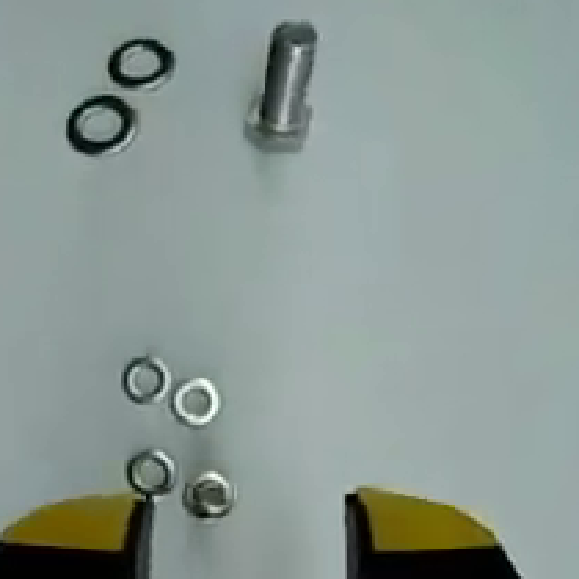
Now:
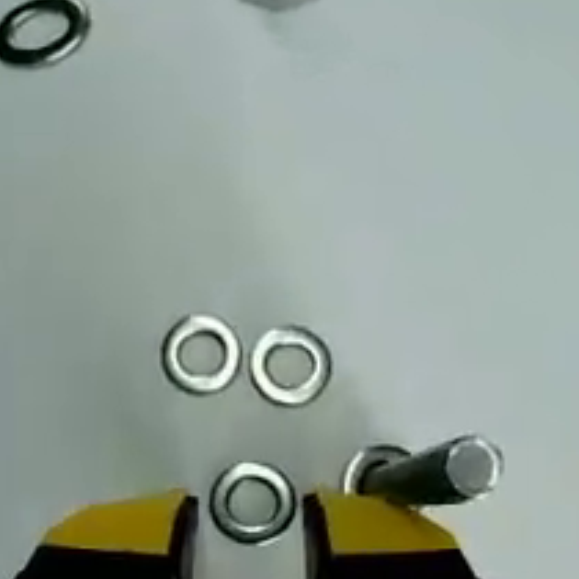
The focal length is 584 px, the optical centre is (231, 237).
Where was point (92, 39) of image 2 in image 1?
[136, 145]
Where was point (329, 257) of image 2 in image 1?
[240, 344]
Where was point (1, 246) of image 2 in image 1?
[45, 281]
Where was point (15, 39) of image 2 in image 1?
[82, 128]
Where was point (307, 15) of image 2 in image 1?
[289, 161]
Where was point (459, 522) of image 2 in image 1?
[266, 525]
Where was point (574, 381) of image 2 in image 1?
[375, 467]
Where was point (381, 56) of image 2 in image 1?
[330, 208]
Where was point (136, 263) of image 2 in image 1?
[124, 316]
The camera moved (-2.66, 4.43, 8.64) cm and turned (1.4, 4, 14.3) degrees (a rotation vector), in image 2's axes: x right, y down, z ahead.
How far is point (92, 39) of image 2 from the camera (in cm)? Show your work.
In image 1: (136, 145)
Lens distortion: too large to triangulate
Depth by eye: about 18.7 cm
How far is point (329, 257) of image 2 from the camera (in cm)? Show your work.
In image 1: (240, 344)
Lens distortion: small
Without the rotation = (240, 344) rotated by (-1.4, -4, -14.3) degrees = (228, 358)
Disparity in x = 228 - 329 = -101 px
Pixels from centre = 228 - 231 = -3 px
Depth = (focal length * move right - pixels from centre * move ahead) / disparity = (584 * (-2.66) - (-3) * 8.64) / (-101) = (-1553.44 - (-25.92)) / (-101) = -1527.52 / (-101) = 15.1 cm
